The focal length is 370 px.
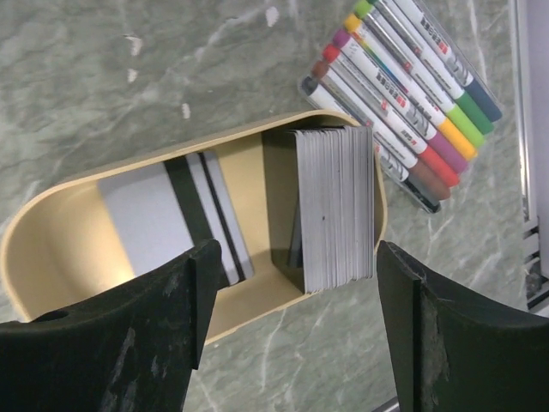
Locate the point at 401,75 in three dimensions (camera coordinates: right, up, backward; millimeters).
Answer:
(84, 87, -239)

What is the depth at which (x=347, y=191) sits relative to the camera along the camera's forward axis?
192 millimetres

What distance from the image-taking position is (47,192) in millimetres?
164

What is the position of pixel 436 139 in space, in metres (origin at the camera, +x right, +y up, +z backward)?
(0.117, 0.048, -0.258)

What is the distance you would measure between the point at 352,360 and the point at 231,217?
0.521 feet

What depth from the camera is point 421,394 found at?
8.8cm

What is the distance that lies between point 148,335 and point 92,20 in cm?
17.2

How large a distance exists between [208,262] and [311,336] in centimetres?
16.7

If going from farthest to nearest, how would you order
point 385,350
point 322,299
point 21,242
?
point 385,350
point 322,299
point 21,242

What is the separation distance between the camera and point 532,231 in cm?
36.3

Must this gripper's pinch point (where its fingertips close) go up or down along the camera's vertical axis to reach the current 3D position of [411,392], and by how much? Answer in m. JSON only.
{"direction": "down", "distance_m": 0.032}

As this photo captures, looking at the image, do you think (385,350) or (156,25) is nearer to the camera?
(156,25)

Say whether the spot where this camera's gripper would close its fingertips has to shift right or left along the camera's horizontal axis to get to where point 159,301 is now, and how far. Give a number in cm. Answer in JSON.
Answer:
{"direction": "left", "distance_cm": 3.8}

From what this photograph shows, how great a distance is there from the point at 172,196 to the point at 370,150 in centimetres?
11.6

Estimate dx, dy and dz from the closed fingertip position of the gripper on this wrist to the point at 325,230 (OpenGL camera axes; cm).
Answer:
(1.7, 0.5, -4.4)

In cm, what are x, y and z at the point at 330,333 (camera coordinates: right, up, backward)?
(4.3, -9.7, -28.1)

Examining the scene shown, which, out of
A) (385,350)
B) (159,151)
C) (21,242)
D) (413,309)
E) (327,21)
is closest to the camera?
(413,309)

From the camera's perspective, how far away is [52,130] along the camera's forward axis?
19.8 centimetres

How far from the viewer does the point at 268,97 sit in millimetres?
228

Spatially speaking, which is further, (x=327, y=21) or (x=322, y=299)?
(x=322, y=299)

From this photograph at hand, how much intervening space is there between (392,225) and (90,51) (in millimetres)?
222

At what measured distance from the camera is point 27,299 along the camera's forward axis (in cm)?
17.2

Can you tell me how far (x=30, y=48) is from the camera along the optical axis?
0.188 meters

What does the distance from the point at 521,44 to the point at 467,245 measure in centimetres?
18.3

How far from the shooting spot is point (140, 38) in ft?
0.658

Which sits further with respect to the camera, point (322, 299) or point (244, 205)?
point (322, 299)

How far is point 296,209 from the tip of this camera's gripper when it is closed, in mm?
46
